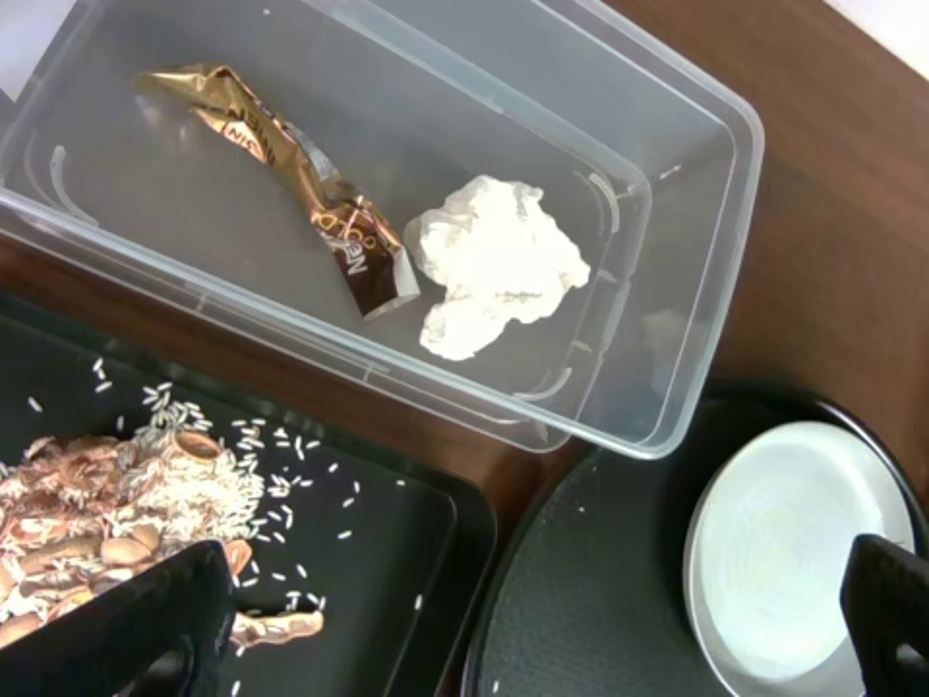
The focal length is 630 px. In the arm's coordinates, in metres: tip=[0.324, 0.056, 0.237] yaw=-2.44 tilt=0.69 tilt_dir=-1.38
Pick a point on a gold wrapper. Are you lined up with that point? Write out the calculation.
Gold wrapper: pixel (359, 235)
Where the gripper would land, going straight down: (362, 473)
Gap right in the picture ≈ -0.010 m
Gap up in the picture ≈ 0.115 m
Picture right, in the arm's axes = (cos(yaw), sin(yaw)) = (cos(-2.44), sin(-2.44)) = (-0.764, -0.645)
Picture up, in the arm's axes = (-sin(yaw), cos(yaw)) = (0.645, -0.764)
Move = gap right * picture right + gap up * picture up = -0.010 * (-0.764, -0.645) + 0.115 * (0.645, -0.764) = (0.082, -0.081) m
New position = tip + move = (0.324, 0.056) + (0.082, -0.081) = (0.406, -0.025) m
Distance to move = sqrt(0.082^2 + (-0.081)^2) = 0.115 m
Lined up (within 0.02 m)? 0.115 >= 0.02, so no
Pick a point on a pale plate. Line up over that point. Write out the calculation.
Pale plate: pixel (802, 492)
Where the gripper would land, going straight down: (362, 473)
Gap right in the picture ≈ 0.290 m
Gap up in the picture ≈ -0.019 m
Picture right, in the arm's axes = (cos(yaw), sin(yaw)) = (cos(-2.44), sin(-2.44)) = (-0.764, -0.645)
Picture up, in the arm's axes = (-sin(yaw), cos(yaw)) = (0.645, -0.764)
Move = gap right * picture right + gap up * picture up = 0.290 * (-0.764, -0.645) + (-0.019) * (0.645, -0.764) = (-0.234, -0.173) m
New position = tip + move = (0.324, 0.056) + (-0.234, -0.173) = (0.090, -0.117) m
Distance to move = sqrt((-0.234)^2 + (-0.173)^2) = 0.291 m
Lined up before the move (within 0.02 m)? 0.291 >= 0.02, so no
